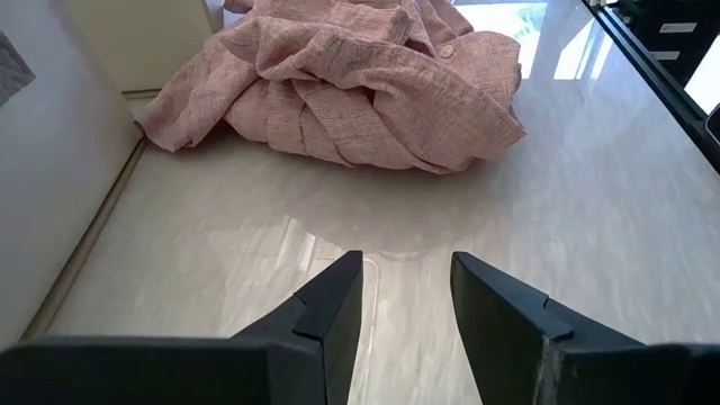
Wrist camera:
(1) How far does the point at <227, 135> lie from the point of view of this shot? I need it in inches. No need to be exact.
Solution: 13 in
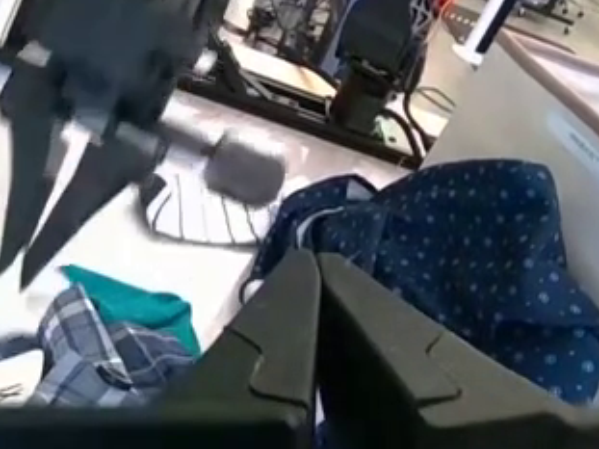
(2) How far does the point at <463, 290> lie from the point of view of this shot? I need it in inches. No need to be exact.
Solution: 14 in
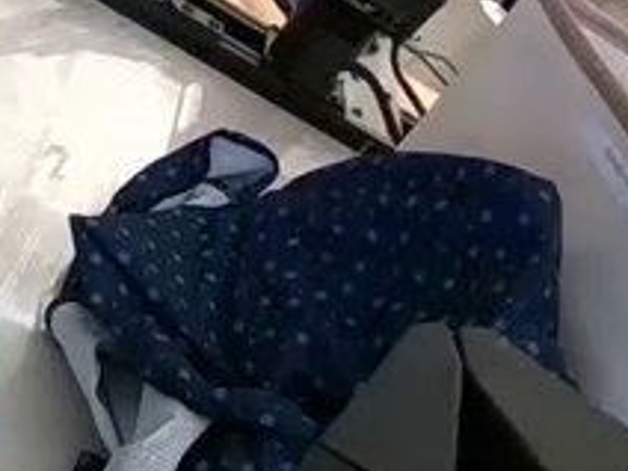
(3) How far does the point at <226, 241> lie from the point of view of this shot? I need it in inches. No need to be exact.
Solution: 16 in
